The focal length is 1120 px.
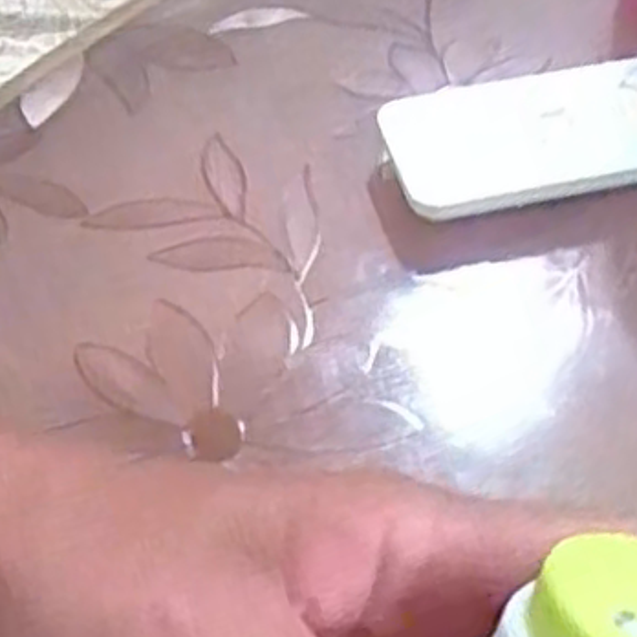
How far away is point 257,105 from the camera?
397 millimetres

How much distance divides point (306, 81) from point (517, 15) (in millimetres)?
90

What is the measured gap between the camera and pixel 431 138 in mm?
358

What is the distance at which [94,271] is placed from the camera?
0.35 m

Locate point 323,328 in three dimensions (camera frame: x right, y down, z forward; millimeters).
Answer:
(1, 3, 336)

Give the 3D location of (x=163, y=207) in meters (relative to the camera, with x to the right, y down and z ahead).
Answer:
(-0.051, -0.037, 0.368)

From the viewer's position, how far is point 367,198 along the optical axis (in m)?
0.37

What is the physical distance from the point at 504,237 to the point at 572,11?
0.12 m

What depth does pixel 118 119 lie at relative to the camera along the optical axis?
1.285 feet

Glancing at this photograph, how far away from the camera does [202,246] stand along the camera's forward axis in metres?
0.36

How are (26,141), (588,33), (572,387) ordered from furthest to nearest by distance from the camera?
(588,33), (26,141), (572,387)

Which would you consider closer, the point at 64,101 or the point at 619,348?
the point at 619,348

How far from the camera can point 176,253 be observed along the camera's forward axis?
1.172ft

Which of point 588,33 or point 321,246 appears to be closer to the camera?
point 321,246

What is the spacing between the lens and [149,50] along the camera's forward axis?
1.367 ft

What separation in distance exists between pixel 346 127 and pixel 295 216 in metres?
0.05

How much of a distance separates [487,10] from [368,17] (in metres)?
0.05

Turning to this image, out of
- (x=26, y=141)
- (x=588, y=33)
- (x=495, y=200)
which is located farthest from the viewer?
(x=588, y=33)

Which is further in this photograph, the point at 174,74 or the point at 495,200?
the point at 174,74

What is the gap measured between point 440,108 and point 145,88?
0.356 feet

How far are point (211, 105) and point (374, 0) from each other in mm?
82

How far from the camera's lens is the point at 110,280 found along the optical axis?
1.140 ft

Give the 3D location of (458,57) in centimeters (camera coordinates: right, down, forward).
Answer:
(5.2, -9.7, 41.6)
